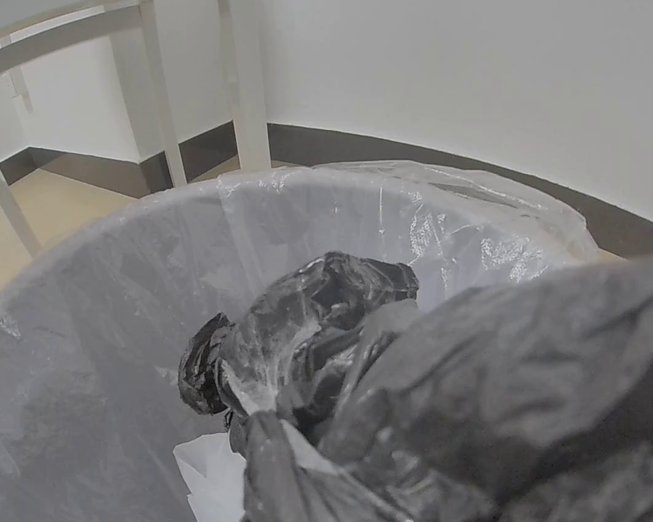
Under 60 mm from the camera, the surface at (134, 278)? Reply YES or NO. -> NO.
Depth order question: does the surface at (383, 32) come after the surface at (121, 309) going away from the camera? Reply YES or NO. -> YES.
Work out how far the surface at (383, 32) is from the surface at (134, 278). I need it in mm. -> 605 mm.
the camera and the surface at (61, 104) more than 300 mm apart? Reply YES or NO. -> YES.
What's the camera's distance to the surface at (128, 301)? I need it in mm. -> 120 mm.
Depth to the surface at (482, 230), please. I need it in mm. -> 114 mm.
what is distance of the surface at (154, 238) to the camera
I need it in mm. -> 123 mm.
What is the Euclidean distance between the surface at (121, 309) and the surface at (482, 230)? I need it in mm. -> 149 mm.
